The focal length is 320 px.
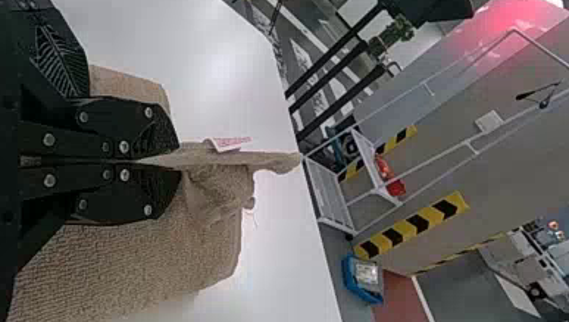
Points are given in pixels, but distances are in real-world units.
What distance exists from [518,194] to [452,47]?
3.846 feet

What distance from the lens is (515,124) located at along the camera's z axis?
1.809 meters

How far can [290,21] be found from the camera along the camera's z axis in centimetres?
510.7

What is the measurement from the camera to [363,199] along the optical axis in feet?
7.607

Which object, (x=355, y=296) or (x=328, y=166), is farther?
(x=328, y=166)

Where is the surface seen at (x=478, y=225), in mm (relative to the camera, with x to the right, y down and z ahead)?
(1300, 434, 2118)

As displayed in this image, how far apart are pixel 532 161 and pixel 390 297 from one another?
1.303 metres

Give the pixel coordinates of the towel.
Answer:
[213, 196]

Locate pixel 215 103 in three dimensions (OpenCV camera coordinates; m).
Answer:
(-0.104, -0.086, 0.478)

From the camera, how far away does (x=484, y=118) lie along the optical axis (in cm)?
194.3

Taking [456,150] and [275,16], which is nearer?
[456,150]

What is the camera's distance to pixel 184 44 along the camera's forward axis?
51.5cm

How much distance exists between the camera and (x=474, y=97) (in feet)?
6.725

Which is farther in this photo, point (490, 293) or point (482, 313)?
point (490, 293)

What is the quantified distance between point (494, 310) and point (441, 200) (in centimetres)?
332.0

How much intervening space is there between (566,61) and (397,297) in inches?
73.12

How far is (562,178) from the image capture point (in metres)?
1.830

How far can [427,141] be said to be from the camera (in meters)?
2.185
